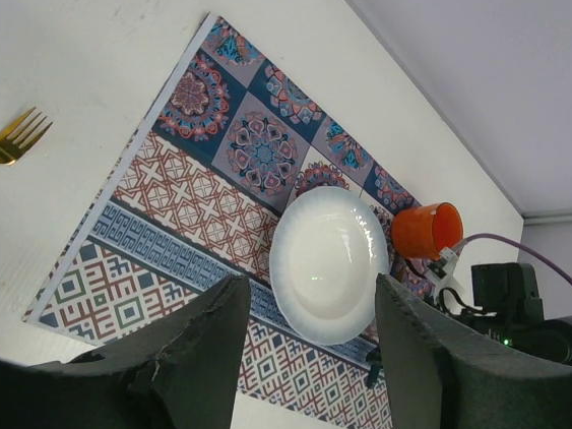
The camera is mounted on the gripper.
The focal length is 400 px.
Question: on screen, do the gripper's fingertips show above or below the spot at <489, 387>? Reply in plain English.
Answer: In the image, the gripper's fingertips are above the spot at <489, 387>.

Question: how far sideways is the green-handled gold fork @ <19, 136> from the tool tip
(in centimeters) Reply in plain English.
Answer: Centering the tool tip on the green-handled gold fork @ <19, 136> calls for a sideways translation of 26 cm left.

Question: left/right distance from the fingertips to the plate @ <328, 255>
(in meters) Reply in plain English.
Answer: The arm's lateral step to align the jaws with the plate @ <328, 255> is 0.02 m right.

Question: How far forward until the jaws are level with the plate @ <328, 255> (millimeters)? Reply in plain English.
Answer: In the pointing direction, the distance still to close between the jaws and the plate @ <328, 255> is 256 mm.

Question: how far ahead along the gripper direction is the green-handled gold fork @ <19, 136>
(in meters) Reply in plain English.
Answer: The along-axis distance from the fingertips to the green-handled gold fork @ <19, 136> works out to 0.21 m.

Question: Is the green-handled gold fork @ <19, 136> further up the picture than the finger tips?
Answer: Yes.

